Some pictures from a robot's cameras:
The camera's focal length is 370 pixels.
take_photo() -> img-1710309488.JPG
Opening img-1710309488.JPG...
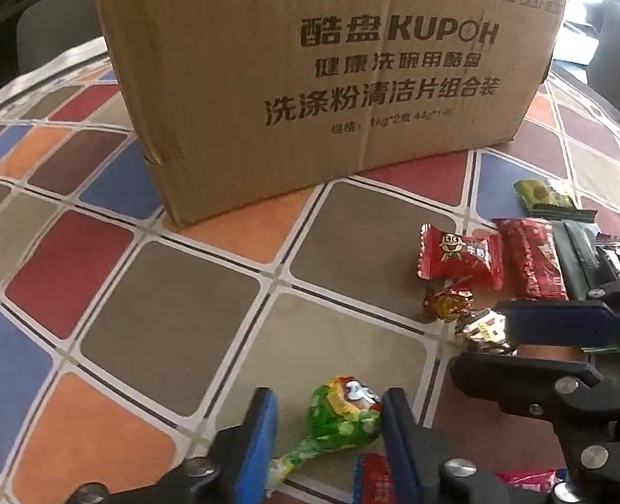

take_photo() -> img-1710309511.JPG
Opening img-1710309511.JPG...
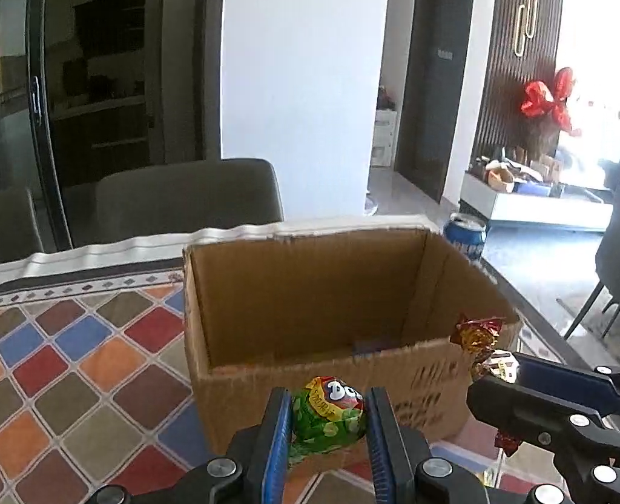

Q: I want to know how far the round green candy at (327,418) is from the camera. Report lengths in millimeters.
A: about 104 millimetres
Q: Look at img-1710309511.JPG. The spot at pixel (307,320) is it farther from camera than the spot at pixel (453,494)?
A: yes
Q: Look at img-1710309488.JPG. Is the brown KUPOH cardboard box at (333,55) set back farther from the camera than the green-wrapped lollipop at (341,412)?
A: yes
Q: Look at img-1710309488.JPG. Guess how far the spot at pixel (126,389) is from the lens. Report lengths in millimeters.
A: about 130 millimetres
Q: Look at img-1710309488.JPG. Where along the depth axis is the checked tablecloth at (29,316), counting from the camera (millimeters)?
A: about 151 millimetres
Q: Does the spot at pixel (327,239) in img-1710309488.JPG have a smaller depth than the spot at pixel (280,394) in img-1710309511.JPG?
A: no
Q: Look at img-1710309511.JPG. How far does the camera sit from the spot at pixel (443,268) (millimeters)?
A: about 336 millimetres
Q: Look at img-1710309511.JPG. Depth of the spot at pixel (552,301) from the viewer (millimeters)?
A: about 1781 millimetres
